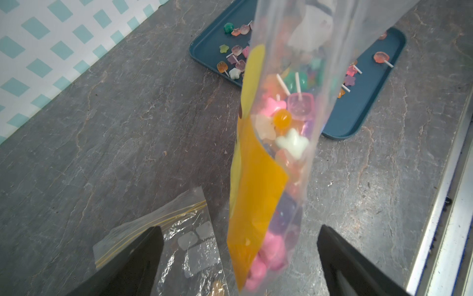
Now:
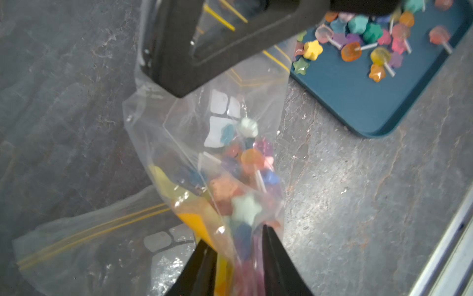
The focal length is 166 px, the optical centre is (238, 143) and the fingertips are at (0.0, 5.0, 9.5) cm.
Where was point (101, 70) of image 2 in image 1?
[146, 127]
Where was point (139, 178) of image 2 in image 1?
[172, 196]
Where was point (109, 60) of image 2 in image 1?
[150, 120]
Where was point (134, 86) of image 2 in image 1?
[167, 134]
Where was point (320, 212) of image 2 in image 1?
[313, 203]
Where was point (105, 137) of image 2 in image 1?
[149, 170]
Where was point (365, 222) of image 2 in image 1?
[354, 207]
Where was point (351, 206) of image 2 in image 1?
[338, 195]
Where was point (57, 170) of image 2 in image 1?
[118, 197]
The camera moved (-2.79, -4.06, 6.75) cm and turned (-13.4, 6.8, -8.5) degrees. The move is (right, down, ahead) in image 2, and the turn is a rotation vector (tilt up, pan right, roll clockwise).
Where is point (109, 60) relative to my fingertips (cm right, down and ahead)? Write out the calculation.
Same point in image 1: (150, 120)
Lens distortion: small
Corrected for the turn = (150, 120) rotated by (13.4, -6.8, 8.5) degrees = (123, 58)
Shift in x = 123 - 109 = 14 px
Pixels from centre = 123 - 238 = -115 px
Depth = (focal length × move right - pixels from centre × move ahead) / shift = (166 × (-2.79) - (-115) × 6.75) / 14 = (-463.14 - (-776.25)) / 14 = 313.11 / 14 = 22.4 cm
Right of the camera ≈ -17.6 cm
Down from the camera ≈ -10.5 cm
Offset = (right, down, depth) - fingertips = (-17.6, -10.5, 22.4) - (0.0, 5.0, 9.5) = (-17.6, -15.5, 12.9) cm
Between the fingers? no
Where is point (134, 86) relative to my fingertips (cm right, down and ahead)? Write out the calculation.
Same point in image 1: (167, 134)
Lens distortion: small
Corrected for the turn = (167, 134) rotated by (13.4, -6.8, 8.5) degrees = (143, 79)
Shift in x = 143 - 134 = 9 px, too small to triangulate
Estimated depth ≈ 21.4 cm
Right of the camera ≈ -13.5 cm
Down from the camera ≈ -6.9 cm
Offset = (right, down, depth) - fingertips = (-13.5, -6.9, 21.4) - (0.0, 5.0, 9.5) = (-13.5, -11.9, 11.9) cm
Between the fingers? no
